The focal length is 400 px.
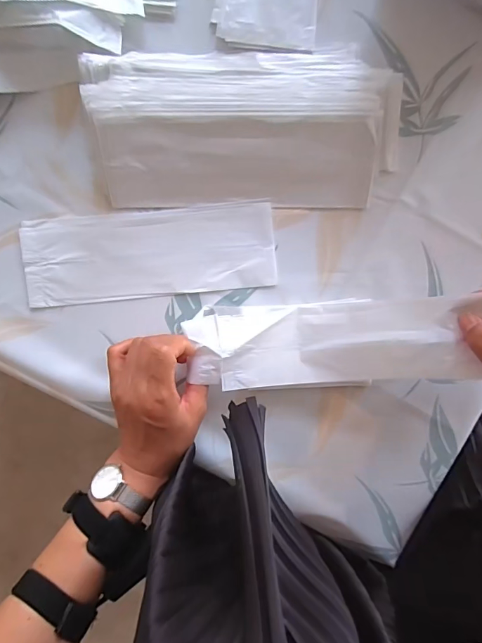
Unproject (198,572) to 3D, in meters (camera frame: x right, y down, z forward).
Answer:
(-0.024, 0.143, 0.227)

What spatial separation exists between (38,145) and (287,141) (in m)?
0.248

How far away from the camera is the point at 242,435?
295mm

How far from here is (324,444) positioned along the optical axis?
414 mm

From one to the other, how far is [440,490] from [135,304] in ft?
1.207

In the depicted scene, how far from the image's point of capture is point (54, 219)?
40.7cm

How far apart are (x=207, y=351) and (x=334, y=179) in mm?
204

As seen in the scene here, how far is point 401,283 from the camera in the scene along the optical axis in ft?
1.328

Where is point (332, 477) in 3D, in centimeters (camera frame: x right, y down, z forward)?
(9.4, 16.0, 41.0)

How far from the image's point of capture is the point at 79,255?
0.404 meters

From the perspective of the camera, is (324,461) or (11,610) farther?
(324,461)

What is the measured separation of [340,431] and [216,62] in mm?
381

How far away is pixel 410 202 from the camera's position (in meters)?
0.396

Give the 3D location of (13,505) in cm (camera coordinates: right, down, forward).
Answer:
(-51.4, 41.6, 90.4)

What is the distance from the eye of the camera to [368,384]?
0.402 meters

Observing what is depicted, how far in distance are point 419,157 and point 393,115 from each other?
50 millimetres

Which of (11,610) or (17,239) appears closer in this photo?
(11,610)

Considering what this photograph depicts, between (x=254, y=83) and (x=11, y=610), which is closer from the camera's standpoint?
(x=11, y=610)

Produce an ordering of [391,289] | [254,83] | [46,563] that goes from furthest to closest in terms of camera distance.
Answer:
[391,289], [254,83], [46,563]

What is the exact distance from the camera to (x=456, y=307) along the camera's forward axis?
34.2 cm

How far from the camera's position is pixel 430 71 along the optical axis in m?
0.389

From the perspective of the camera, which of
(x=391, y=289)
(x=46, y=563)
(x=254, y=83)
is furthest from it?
(x=391, y=289)

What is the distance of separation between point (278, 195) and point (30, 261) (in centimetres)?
25.9
